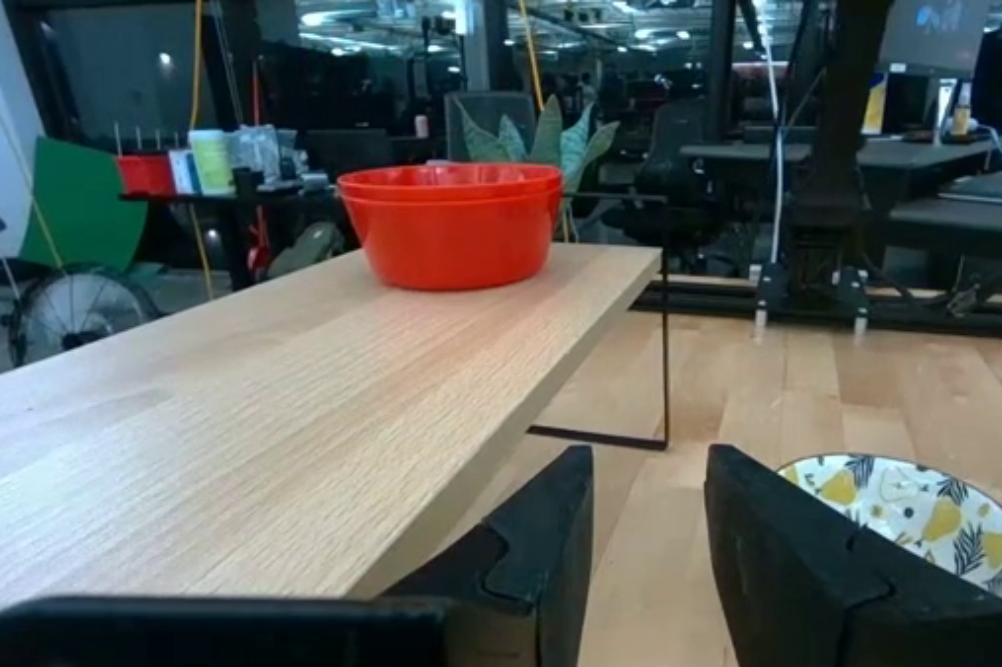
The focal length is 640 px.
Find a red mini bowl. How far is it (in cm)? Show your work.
Position in the image: (446, 245)
Edges: (361, 244), (550, 237)
Size in pixels = √((550 − 361)² + (244 − 237)²) = 189 px
Real size ≈ 10.2 cm
Distance = focal length × real size ÷ size in pixels = 640 × 10.2 ÷ 189 = 34.5 cm
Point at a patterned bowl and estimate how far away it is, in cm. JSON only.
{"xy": [920, 506], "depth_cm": 34.4}
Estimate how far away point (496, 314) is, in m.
0.304
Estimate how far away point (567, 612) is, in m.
0.073
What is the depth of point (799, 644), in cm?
6.9
